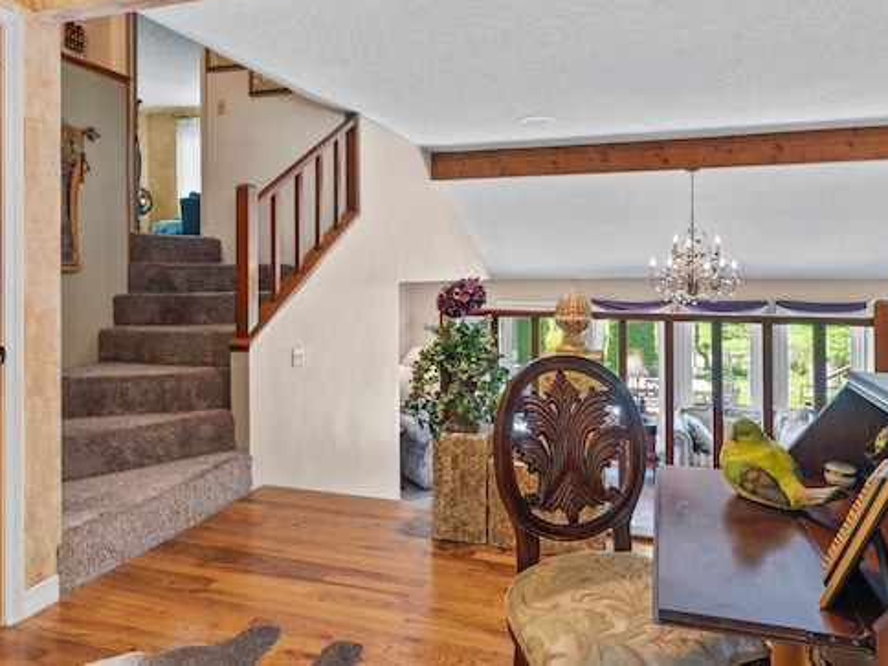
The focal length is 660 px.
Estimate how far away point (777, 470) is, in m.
1.442
